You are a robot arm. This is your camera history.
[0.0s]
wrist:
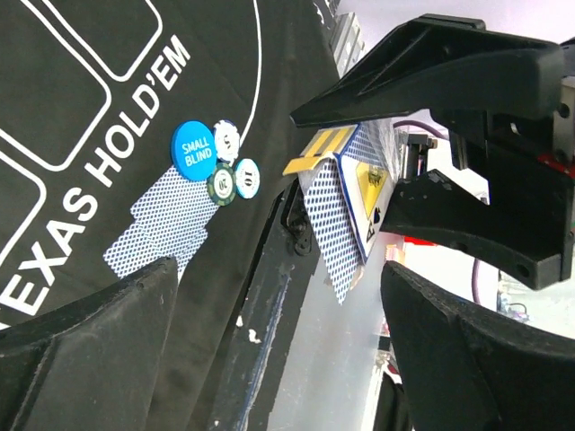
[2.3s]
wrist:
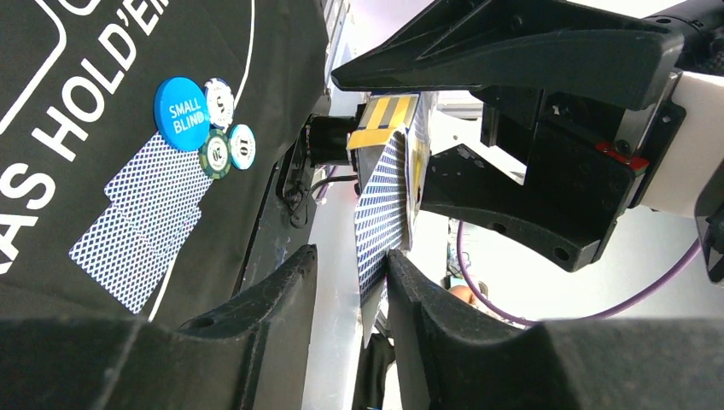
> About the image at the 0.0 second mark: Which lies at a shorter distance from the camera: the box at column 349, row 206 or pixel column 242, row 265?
box at column 349, row 206
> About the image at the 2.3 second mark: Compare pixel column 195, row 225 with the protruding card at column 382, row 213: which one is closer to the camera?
protruding card at column 382, row 213
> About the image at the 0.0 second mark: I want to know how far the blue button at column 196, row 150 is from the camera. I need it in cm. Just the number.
32.5
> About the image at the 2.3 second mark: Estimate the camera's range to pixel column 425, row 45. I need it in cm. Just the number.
16.2
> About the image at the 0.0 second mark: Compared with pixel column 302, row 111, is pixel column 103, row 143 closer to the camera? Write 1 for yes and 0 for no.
0
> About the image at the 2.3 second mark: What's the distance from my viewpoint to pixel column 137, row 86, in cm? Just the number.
22.0
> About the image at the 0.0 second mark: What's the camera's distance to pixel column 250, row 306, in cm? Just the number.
41.7
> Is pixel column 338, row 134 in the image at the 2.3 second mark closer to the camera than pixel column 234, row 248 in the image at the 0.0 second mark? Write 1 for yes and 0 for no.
0
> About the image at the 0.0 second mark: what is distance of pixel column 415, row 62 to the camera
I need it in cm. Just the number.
18.8
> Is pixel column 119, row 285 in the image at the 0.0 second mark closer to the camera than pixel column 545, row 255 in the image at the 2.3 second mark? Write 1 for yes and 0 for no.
1
